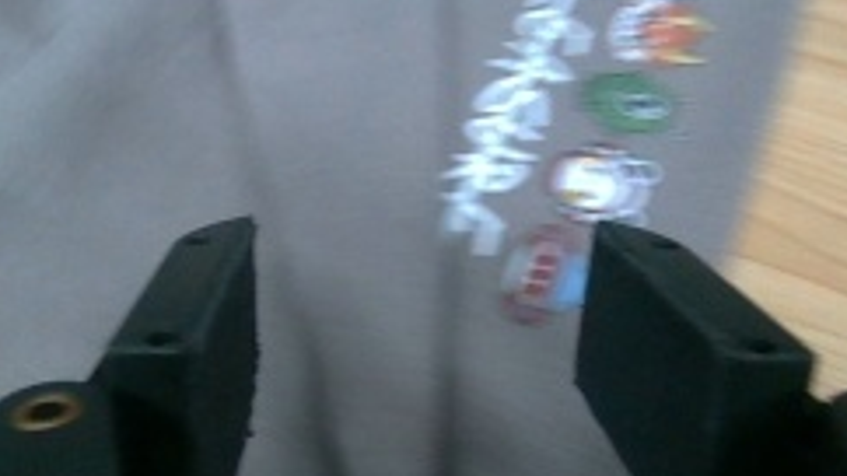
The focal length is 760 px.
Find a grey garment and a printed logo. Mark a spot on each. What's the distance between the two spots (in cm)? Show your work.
Grey garment: pixel (169, 43), depth ~ 17.3 cm
Printed logo: pixel (659, 29), depth ~ 17.1 cm
Gap across the image ~ 11.1 cm
Depth gap = 17.3 - 17.1 = 0.2 cm
Straight-line distance = sqrt(gap across the image**2 + depth gap**2) = sqrt(11.1**2 + 0.2**2) = 11.1 cm
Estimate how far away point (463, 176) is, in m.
0.150
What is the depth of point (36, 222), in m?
0.148
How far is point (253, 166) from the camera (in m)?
0.153
